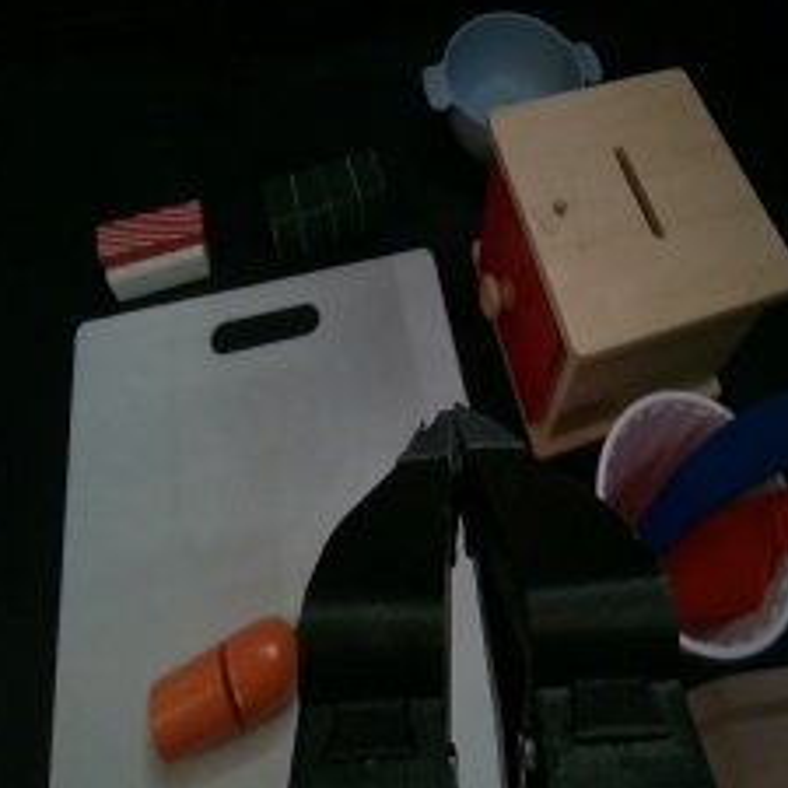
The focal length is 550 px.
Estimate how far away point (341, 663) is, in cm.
7.1
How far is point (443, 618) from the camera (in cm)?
7.3
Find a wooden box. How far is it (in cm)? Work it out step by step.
Pixel: (625, 250)
Edge pixels: (479, 299), (756, 199)
Apparent span = √((756 − 479)² + (299 − 199)²) = 294 px
Real span ≈ 17.8 cm
Distance = focal length × real span ÷ apparent span = 550 × 17.8 ÷ 294 = 33.3 cm
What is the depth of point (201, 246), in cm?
42.5
